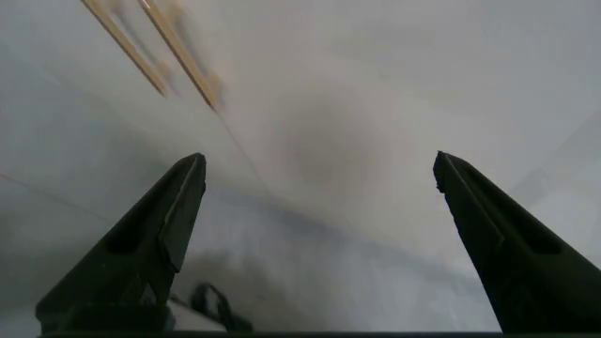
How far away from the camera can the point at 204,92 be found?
428mm

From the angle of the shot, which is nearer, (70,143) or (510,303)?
(510,303)

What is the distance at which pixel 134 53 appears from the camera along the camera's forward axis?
376 mm

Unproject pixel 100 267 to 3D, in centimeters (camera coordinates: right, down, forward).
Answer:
(-4.6, 2.3, 7.0)

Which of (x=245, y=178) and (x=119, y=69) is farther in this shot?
(x=245, y=178)

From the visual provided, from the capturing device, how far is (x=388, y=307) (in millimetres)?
766

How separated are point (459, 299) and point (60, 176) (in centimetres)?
99.8

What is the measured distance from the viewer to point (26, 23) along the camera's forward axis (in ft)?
1.423

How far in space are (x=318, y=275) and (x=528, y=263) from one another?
2.607 ft

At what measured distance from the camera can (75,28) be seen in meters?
0.402

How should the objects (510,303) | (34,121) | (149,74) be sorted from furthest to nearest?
(34,121)
(149,74)
(510,303)

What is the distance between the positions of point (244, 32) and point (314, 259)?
66.7 centimetres

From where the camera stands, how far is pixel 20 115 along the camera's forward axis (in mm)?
590

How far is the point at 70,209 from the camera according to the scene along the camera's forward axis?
29.73 inches

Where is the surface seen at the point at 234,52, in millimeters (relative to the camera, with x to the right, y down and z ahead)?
(-73, -131, 341)

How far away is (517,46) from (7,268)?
960 millimetres

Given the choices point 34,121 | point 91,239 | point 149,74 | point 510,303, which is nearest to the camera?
point 510,303

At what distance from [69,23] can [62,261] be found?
2.119 ft

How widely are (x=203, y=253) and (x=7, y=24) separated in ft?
2.146

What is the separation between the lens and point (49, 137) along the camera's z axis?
64.7cm

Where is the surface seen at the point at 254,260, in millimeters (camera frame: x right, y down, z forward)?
(-130, 259, 862)

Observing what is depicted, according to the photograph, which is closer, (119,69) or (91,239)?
(119,69)

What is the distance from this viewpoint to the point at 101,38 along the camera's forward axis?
1.325 ft
